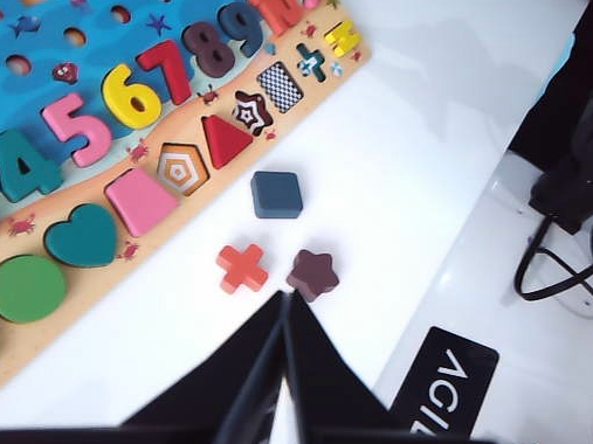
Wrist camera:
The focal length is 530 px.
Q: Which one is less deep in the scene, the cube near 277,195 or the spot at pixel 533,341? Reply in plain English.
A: Between the cube near 277,195 and the spot at pixel 533,341, the one more in the foreground is the cube near 277,195.
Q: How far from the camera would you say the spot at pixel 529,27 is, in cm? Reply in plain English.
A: The spot at pixel 529,27 has a depth from the camera of 60.7 cm.
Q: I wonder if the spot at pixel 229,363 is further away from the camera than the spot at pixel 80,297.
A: no
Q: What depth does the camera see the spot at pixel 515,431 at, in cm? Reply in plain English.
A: The spot at pixel 515,431 sits 39.4 cm from the camera.
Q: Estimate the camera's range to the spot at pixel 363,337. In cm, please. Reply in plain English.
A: The distance from the camera to the spot at pixel 363,337 is 34.1 cm.
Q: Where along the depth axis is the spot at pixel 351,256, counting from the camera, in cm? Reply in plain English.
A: The range from the camera to the spot at pixel 351,256 is 36.6 cm.
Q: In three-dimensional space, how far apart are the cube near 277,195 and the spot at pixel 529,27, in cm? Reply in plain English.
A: A straight line from the cube near 277,195 to the spot at pixel 529,27 would be 43.6 cm long.
